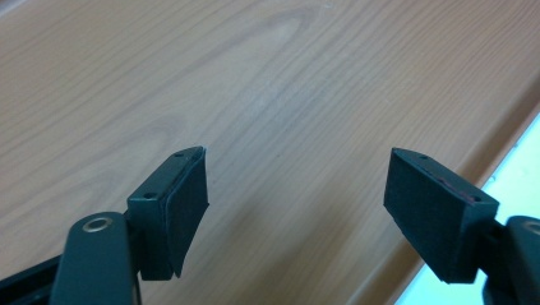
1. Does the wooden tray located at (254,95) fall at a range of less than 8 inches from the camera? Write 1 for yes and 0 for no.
1
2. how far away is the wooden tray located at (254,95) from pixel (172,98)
roughly 1.7 inches
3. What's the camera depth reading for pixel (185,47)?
roughly 6.1 inches
